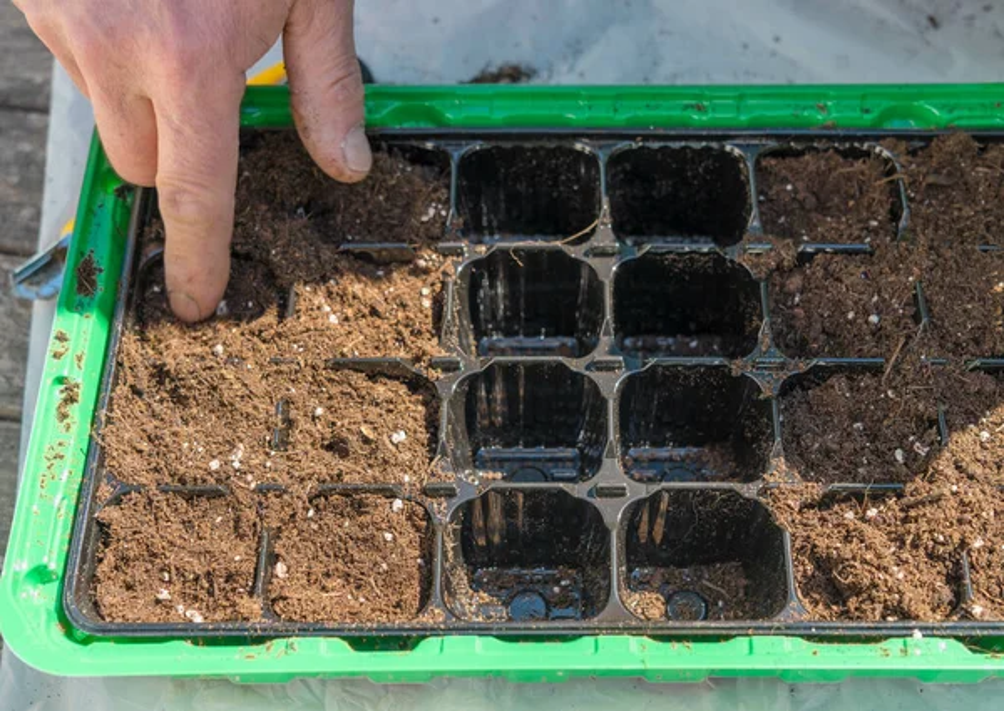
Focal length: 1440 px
Operator: Compared to 0.1 m, is the soil-filled cell at pixel [176, 559] wider? Yes or no?
Robot: no
Operator: Compared to 0.07 m, is the empty tray cell at pixel [703, 559] wider? Yes or no?
Robot: no
Operator: please estimate depth for the soil-filled cell at pixel [176, 559]
(in m)
Robot: approx. 0.440 m
